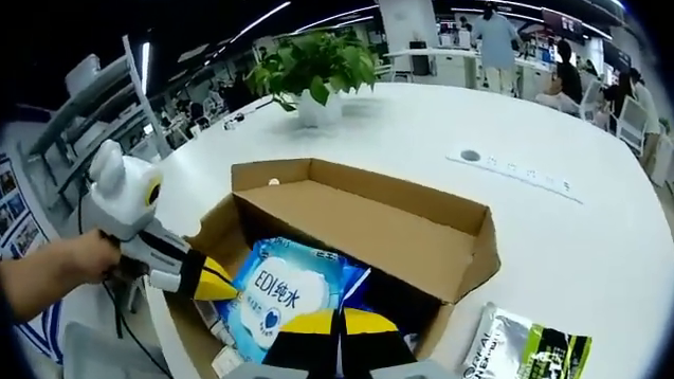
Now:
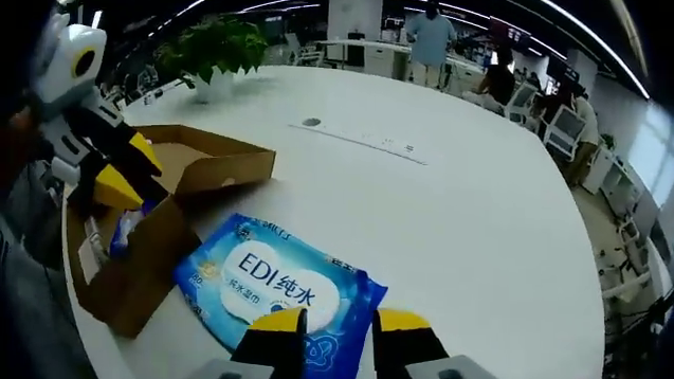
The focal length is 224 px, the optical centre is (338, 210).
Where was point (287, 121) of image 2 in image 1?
[439, 152]
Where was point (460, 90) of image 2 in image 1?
[534, 93]
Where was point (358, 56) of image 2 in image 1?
[423, 65]
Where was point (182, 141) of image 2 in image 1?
[321, 178]
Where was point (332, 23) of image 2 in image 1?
[391, 34]
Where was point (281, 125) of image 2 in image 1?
[440, 159]
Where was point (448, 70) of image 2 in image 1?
[519, 72]
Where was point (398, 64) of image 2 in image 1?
[467, 69]
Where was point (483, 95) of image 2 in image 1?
[557, 97]
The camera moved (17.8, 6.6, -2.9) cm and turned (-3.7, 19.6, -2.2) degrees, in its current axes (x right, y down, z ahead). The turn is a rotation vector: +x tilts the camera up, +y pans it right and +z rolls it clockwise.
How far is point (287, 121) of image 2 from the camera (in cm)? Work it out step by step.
Match in image 1: (439, 152)
Lens distortion: too large to triangulate
Depth ≈ 45.9 cm
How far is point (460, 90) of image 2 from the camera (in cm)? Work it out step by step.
Match in image 1: (534, 93)
Lens distortion: too large to triangulate
Depth ≈ 215.8 cm
